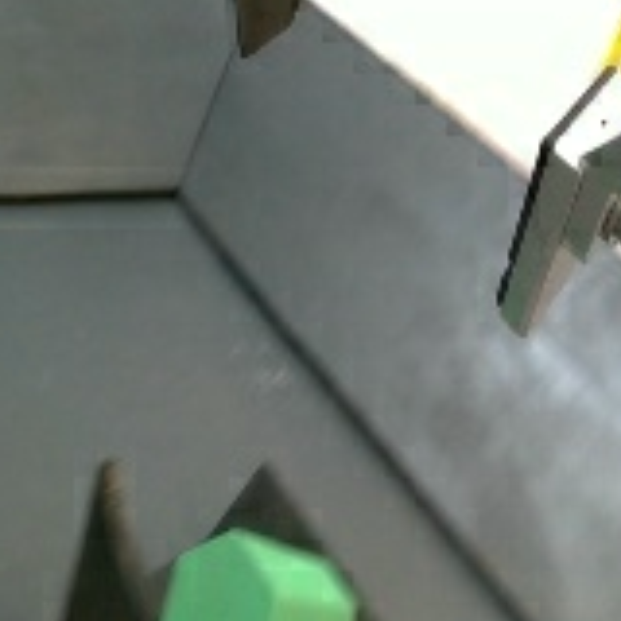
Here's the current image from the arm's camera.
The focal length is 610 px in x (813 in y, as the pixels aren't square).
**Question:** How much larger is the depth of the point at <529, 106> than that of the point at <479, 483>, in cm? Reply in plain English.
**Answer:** The depth offset of the point at <529, 106> relative to the point at <479, 483> is 16.1 cm.

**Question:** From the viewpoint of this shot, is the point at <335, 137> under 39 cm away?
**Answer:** No

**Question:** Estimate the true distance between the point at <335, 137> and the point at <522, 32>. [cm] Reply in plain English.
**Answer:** The straight-line distance between the point at <335, 137> and the point at <522, 32> is 19.7 cm.

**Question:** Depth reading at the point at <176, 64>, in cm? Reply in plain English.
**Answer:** Seen from the camera, the point at <176, 64> lies at a depth of 53.9 cm.

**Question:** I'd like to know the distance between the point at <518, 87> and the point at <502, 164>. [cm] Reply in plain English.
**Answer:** Taking depth into account, the point at <518, 87> and the point at <502, 164> are 11.6 cm apart.

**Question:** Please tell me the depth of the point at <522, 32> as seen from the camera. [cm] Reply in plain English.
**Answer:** The point at <522, 32> sits 54.8 cm from the camera.

